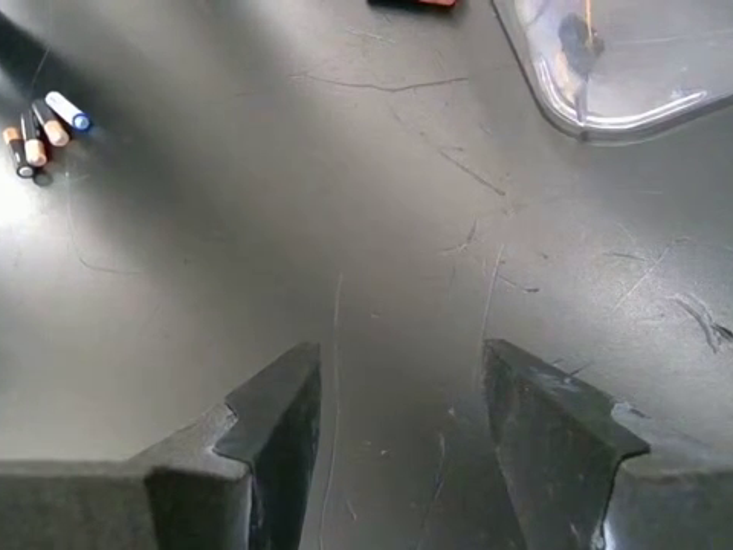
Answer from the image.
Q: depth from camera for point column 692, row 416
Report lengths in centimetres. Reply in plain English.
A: From the look of it, point column 692, row 416 is 13.3 cm from the camera.
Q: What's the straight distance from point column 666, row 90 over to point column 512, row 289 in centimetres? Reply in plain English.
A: Measured point to point, point column 666, row 90 and point column 512, row 289 are 8.2 cm apart.
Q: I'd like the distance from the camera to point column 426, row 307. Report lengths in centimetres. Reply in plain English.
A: Along the camera's viewing axis, point column 426, row 307 is 17.2 cm out.
